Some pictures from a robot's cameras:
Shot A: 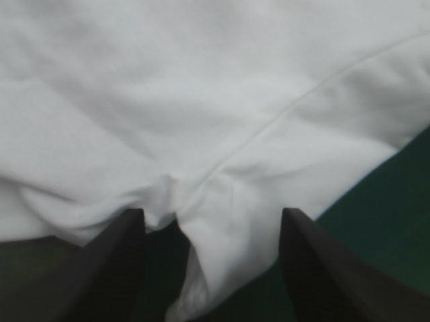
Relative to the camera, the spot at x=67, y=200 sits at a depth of 0.127m.
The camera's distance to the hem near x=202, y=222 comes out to 0.132m.
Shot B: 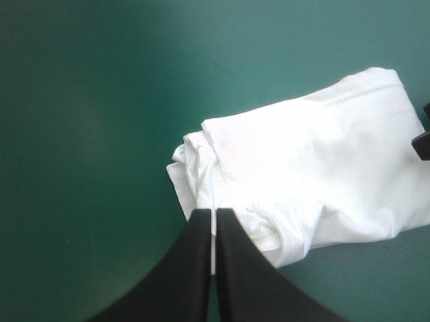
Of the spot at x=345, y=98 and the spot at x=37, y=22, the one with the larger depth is the spot at x=37, y=22.
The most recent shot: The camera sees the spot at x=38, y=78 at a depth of 0.492m.
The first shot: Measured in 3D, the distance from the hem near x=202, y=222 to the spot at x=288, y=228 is 0.037m.
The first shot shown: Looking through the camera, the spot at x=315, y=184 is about 0.142m away.
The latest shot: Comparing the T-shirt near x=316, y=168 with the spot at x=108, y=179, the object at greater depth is the spot at x=108, y=179.
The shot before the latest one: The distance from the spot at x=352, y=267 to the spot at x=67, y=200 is 0.100m.
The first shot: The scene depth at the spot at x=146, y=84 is 0.131m.
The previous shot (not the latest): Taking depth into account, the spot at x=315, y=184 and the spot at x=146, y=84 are 0.082m apart.
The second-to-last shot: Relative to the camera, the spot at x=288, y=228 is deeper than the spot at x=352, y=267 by 0.029m.
